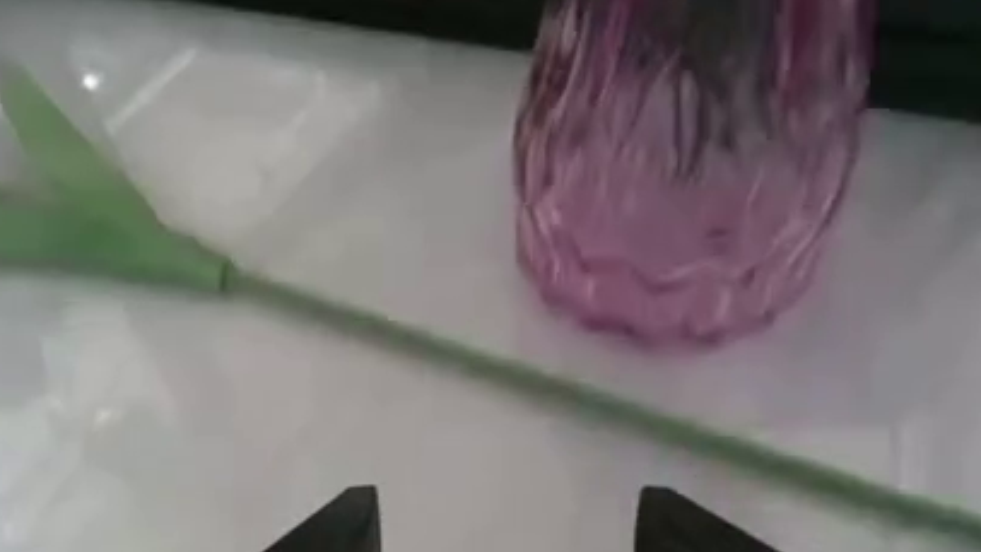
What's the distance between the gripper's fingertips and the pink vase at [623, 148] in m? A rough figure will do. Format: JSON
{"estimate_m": 0.09}
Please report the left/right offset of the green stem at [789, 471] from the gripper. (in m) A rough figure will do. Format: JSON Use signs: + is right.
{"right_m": 0.06}
